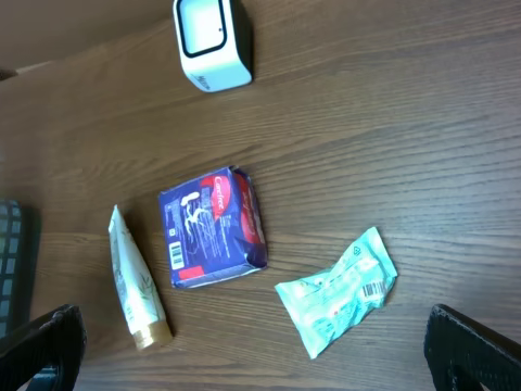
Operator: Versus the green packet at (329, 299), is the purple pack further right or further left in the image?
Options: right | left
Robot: left
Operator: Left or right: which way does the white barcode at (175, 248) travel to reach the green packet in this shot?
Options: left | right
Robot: right
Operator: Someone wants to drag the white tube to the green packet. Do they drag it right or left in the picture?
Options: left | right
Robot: right
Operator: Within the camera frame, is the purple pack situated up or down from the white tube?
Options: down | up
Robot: up
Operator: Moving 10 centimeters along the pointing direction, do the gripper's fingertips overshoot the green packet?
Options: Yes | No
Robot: No
